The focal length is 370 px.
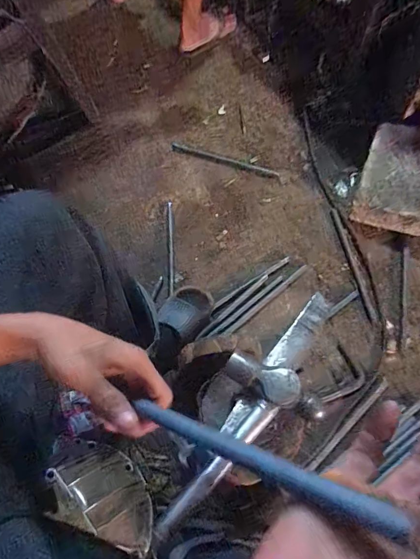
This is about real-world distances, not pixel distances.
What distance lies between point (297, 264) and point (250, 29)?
852 millimetres

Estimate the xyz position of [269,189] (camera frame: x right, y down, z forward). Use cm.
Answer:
(16.8, -24.8, 112.7)

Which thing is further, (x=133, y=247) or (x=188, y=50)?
(x=188, y=50)

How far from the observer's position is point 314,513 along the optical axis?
7.04 inches

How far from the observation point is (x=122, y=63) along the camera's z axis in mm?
1390

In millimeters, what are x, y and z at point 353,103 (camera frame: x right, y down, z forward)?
(418, -509, 1213)

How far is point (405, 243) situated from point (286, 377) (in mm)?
728

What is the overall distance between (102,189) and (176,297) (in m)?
0.44

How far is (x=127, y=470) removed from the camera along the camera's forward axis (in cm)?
71.6

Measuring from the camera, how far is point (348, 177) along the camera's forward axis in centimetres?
113.9

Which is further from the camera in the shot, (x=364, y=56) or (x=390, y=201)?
(x=364, y=56)

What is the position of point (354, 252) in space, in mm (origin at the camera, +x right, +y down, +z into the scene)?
(379, -63, 1031)

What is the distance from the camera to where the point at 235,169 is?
3.840ft

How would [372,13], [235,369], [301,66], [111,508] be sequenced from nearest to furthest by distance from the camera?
1. [235,369]
2. [111,508]
3. [372,13]
4. [301,66]

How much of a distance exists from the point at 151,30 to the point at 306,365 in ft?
4.03

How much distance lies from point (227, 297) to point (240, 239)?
188 mm

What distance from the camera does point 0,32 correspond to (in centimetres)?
94.1

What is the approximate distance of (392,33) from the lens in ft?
3.78

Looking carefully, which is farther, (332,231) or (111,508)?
(332,231)

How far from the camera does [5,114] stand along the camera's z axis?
3.807 ft

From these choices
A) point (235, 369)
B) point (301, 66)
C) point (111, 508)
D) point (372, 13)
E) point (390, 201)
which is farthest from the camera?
point (301, 66)

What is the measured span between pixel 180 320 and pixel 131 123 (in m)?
0.69

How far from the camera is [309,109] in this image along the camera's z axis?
4.161 ft
